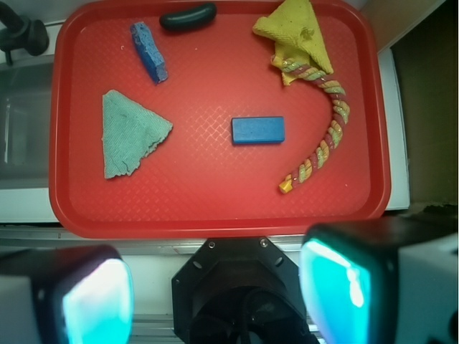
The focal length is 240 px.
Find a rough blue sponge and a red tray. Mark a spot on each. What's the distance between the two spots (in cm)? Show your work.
Rough blue sponge: at (148, 51), depth ≈ 26.9 cm
Red tray: at (208, 208), depth ≈ 28.8 cm
Offset in the image plane ≈ 19.8 cm
Depth offset = 28.8 − 26.9 = 1.9 cm
Distance = √(offset in the image plane² + depth offset²) = √(19.8² + 1.9²) = 19.9 cm
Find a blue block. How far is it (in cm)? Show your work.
Pixel: (258, 130)
Edges: (232, 130), (284, 130)
Span in the image = 284 − 232 = 52 px
True span ≈ 6.2 cm
Depth = focal length × true span ÷ span in the image = 240 × 6.2 ÷ 52 = 28.6 cm
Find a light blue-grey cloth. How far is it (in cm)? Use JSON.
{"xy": [131, 133], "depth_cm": 28.8}
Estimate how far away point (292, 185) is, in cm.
27.5
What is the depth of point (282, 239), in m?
0.287
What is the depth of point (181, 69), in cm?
29.9
